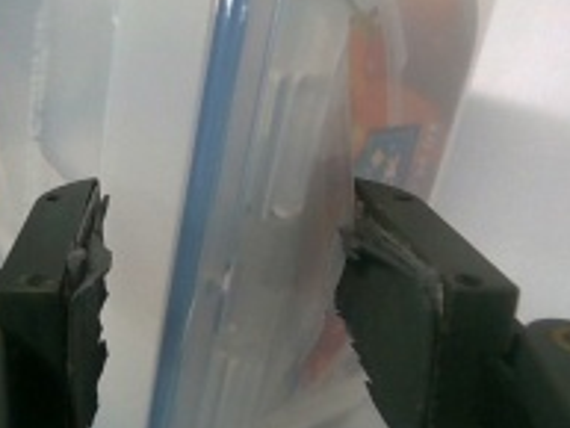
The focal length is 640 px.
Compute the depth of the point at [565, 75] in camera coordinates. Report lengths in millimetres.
About 164 millimetres from the camera.

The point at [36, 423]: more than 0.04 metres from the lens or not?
Yes.

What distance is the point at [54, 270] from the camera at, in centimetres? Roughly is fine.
I'd estimate 7 centimetres.

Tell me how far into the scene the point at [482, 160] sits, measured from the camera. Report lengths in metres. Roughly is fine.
Depth: 0.17 metres.

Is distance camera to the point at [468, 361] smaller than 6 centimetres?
No.

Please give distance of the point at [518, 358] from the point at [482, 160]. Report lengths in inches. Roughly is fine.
Approximately 4 inches.

